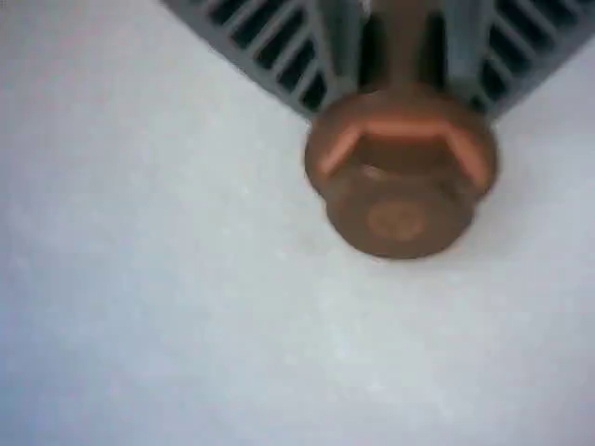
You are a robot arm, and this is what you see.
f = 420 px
Query: is the surface at column 55, row 57 closer than 20 cm to the camera
Yes or no?
Result: Yes
Query: is the surface at column 547, row 105 closer than 30 cm to the camera
Yes or no?
Result: Yes
Query: is the surface at column 532, row 139 closer than 5.8 cm to the camera
Yes or no?
Result: No
